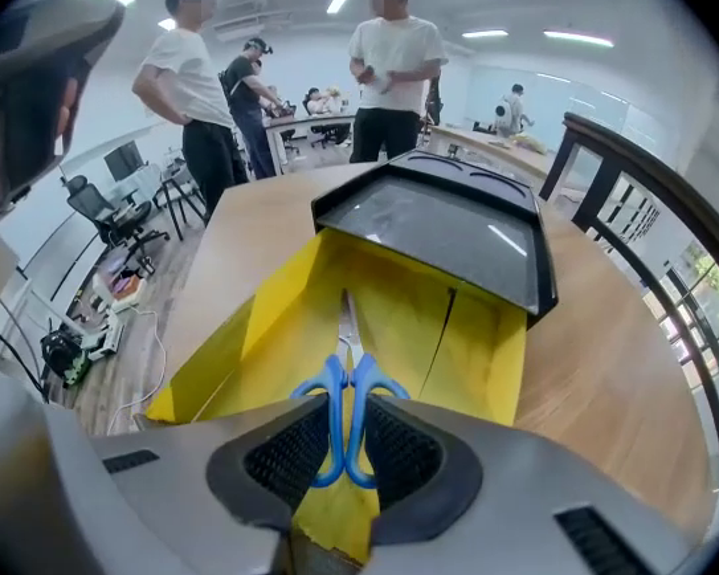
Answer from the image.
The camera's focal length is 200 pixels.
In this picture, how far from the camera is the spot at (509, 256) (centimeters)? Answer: 16.0 cm
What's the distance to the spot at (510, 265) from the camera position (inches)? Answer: 6.0 in
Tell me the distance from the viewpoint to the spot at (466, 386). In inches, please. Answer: 5.6 in
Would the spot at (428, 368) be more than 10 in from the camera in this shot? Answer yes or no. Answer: no
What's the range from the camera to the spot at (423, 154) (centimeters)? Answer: 29.2 cm
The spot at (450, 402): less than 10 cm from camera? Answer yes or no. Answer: no
